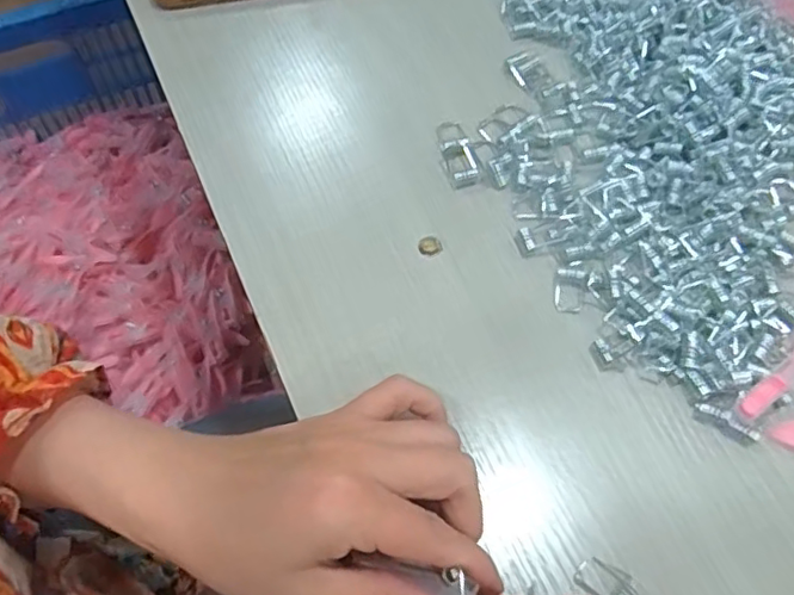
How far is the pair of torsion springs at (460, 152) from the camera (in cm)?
37.7
